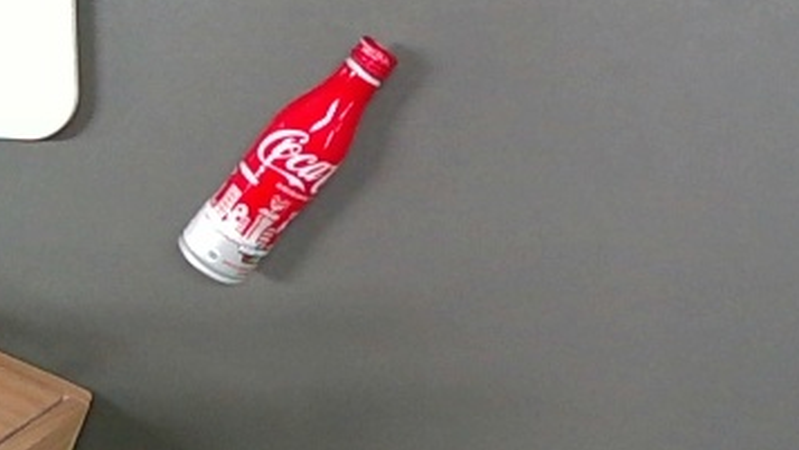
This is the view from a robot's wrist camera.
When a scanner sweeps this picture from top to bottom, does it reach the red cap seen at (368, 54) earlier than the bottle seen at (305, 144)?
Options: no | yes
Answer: yes
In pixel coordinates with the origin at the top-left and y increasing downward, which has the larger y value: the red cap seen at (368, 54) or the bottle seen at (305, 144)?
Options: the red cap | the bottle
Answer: the bottle
